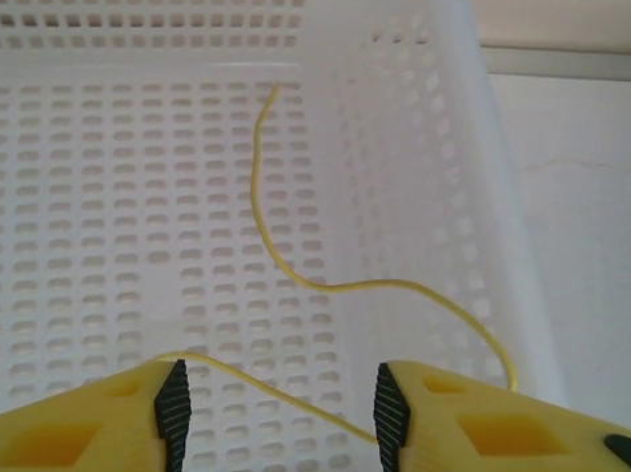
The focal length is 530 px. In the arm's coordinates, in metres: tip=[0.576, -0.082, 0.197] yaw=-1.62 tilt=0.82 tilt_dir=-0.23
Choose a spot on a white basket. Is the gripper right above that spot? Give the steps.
White basket: pixel (69, 44)
Spot straight below the gripper: (218, 387)
Gap right in the picture ≈ -0.082 m
Gap up in the picture ≈ 0.166 m
Picture right, in the arm's axes = (cos(yaw), sin(yaw)) = (cos(-1.62), sin(-1.62)) = (-0.049, -0.999)
Picture up, in the arm's axes = (-sin(yaw), cos(yaw)) = (0.999, -0.049)
Move = gap right × picture right + gap up × picture up = -0.082 × (-0.049, -0.999) + 0.166 × (0.999, -0.049) = (0.170, 0.074) m
Target = tip + move = (0.576, -0.082) + (0.170, 0.074) = (0.746, -0.008) m
Distance to move = √(0.170² + 0.074²) = 0.185 m
Lined up (within 0.02 m)? 0.185 ≥ 0.02, so no
